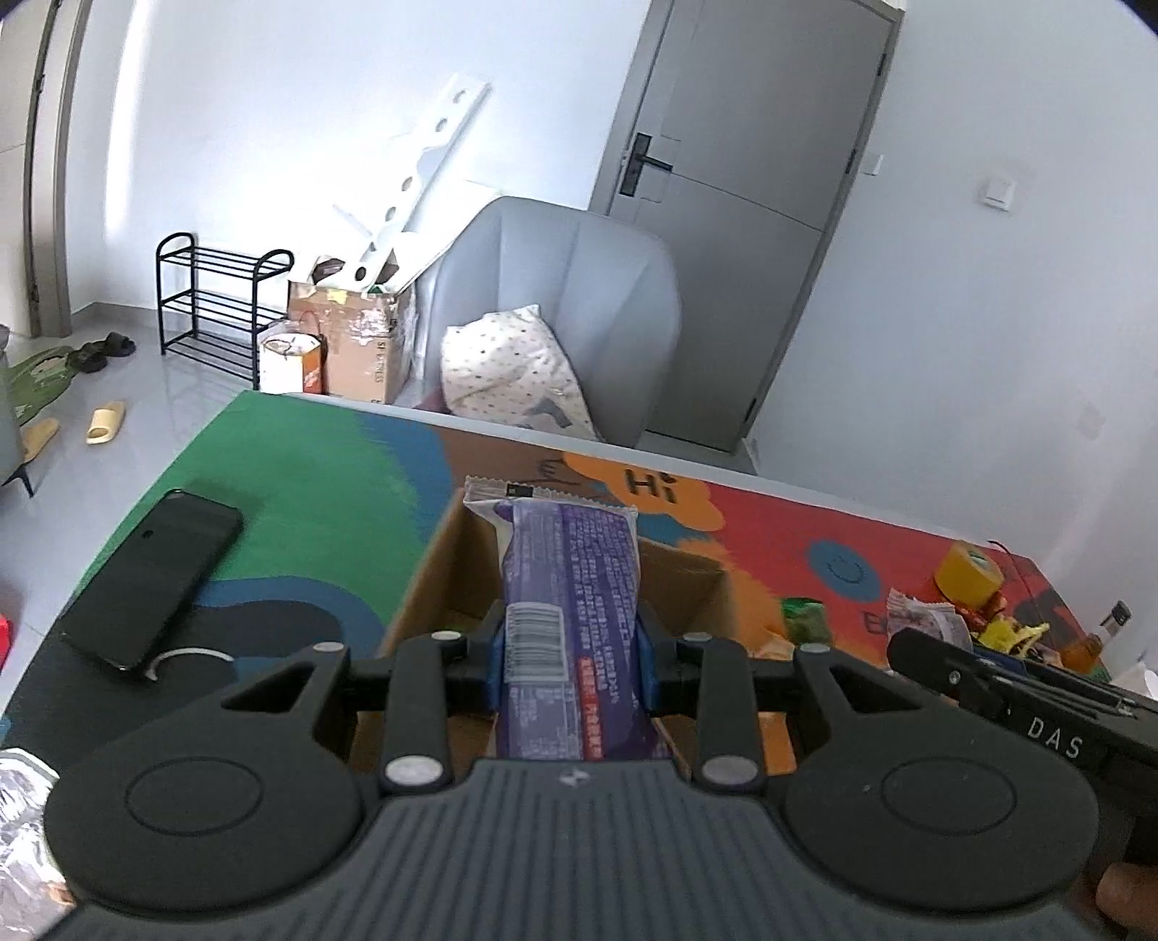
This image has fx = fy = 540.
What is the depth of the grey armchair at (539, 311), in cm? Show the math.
Real span ~ 46.3 cm
Opposite edges: (432, 284), (674, 346)
Span in pixels = sqrt((674 - 432)**2 + (346 - 284)**2) = 250 px
Depth = focal length * real span / span in pixels = 540 * 46.3 / 250 = 100.0 cm
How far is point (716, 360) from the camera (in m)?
2.006
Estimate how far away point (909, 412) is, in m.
1.178
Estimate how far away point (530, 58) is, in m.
1.369
